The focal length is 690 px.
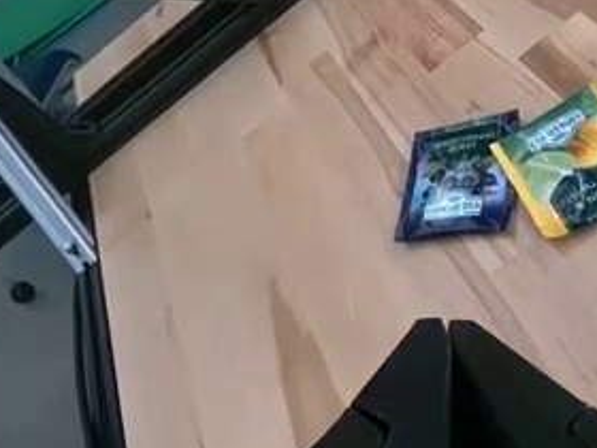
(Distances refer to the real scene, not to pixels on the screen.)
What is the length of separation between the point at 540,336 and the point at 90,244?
364 mm

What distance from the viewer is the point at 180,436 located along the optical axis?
0.393 m

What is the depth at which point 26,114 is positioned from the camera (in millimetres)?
576

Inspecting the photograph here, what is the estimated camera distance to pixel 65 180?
60.7cm

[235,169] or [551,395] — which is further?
[235,169]

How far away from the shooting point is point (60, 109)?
2.123 ft

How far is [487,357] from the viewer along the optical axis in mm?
87

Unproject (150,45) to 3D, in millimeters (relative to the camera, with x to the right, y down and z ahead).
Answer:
(-128, -158, 636)

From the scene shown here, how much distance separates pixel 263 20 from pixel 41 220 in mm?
233

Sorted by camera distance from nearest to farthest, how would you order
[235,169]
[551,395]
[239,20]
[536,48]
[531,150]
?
[551,395], [531,150], [536,48], [235,169], [239,20]

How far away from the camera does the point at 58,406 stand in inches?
71.94

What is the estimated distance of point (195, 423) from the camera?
1.287ft

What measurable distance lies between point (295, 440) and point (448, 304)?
0.334 ft

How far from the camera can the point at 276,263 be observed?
1.385 ft

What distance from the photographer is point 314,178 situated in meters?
0.442

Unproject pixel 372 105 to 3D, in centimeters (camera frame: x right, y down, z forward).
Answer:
(4.9, -7.6, 44.6)

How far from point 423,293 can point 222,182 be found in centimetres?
20.1

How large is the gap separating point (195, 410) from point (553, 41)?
292 mm

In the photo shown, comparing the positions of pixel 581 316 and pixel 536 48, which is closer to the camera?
pixel 581 316

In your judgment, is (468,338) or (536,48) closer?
(468,338)

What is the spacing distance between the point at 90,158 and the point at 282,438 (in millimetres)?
347

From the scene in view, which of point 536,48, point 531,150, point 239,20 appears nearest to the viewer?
point 531,150

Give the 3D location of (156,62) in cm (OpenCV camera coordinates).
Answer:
(-11.9, -13.8, 61.7)
